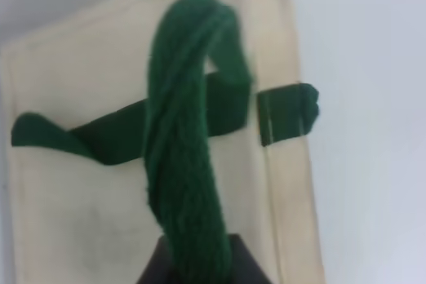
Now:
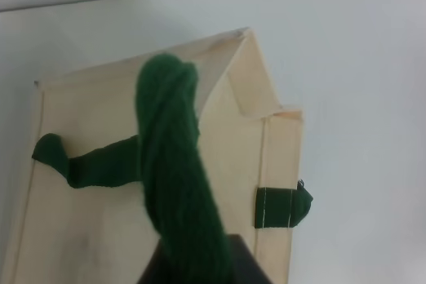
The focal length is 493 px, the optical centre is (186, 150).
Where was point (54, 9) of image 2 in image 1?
out of view
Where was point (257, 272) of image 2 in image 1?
on the gripper
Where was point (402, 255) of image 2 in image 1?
out of view
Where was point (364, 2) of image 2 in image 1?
out of view
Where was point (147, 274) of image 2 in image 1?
on the gripper
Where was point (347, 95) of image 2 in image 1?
out of view
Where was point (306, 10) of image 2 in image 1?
out of view
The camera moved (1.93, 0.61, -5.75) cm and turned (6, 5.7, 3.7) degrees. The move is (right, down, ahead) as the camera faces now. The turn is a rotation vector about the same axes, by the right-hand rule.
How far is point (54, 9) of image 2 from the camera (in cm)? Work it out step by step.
In image 1: out of view, so can't triangulate
Depth by eye: about 48.4 cm
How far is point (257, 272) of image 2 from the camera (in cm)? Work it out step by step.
In image 1: it moves with the camera, so can't triangulate
Depth by eye: about 10.1 cm
